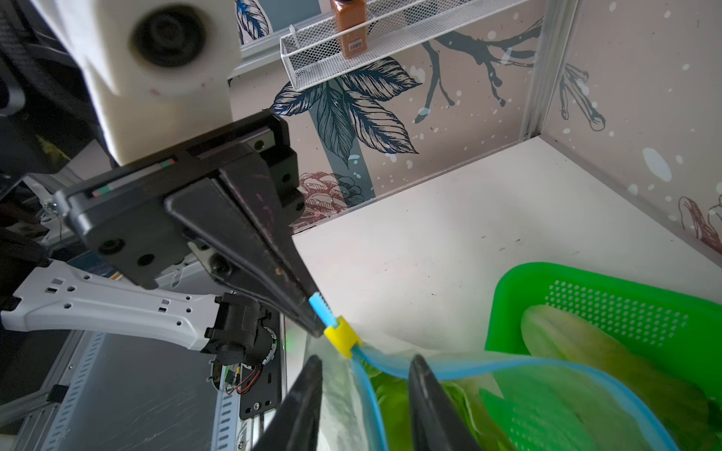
Relative to where the hand is now, is the green basket at pixel (660, 332) left or right?
Answer:
right
how far till the fingertips are even with the green basket at pixel (660, 332)
Answer in centimeters.
Answer:
around 17.0cm
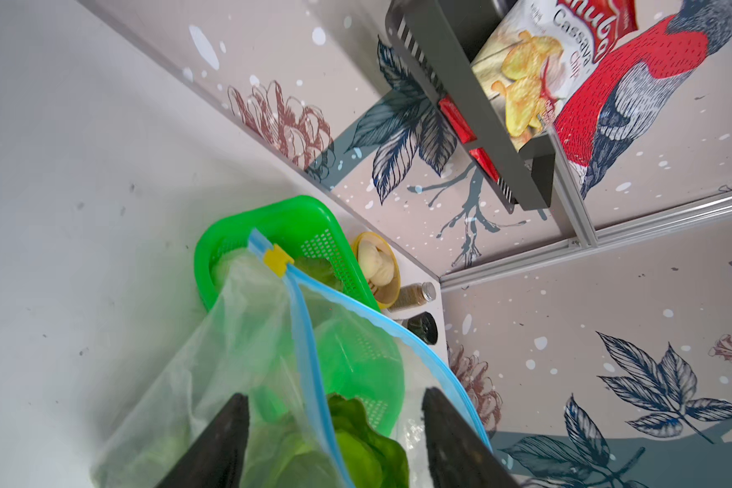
Relative to where the hand is now, is the green basket at pixel (297, 222) left or right?
Answer:
left
how far till the fingertips are even with the green basket at pixel (297, 222)
Answer in centimeters.
Answer:
around 39.7cm
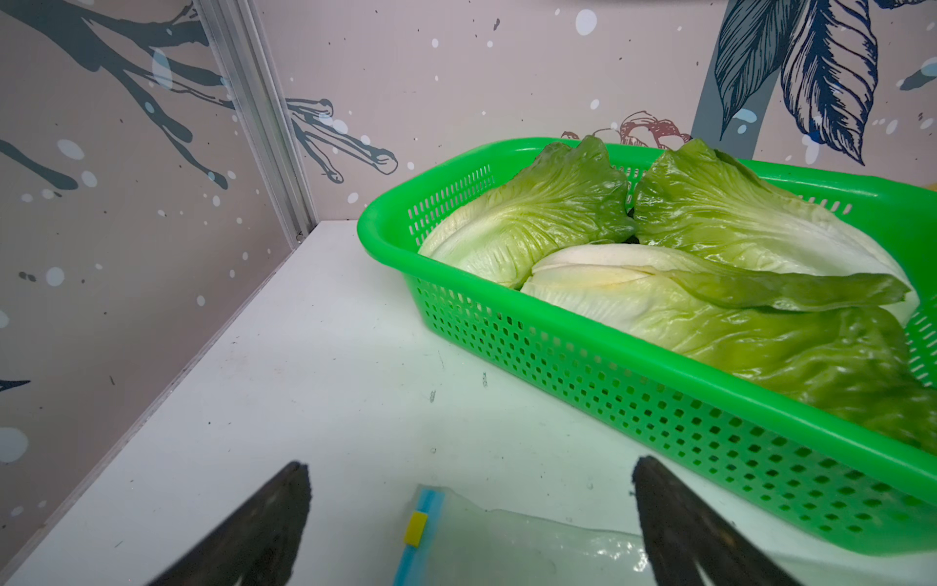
Relative to where the hand is now, is the green basket at pixel (837, 479) left or right?
Answer:
right
how far till the fingertips are even with the crinkly light-green chinese cabbage at pixel (558, 208)
Answer in centimeters.
Answer:
around 17.6cm
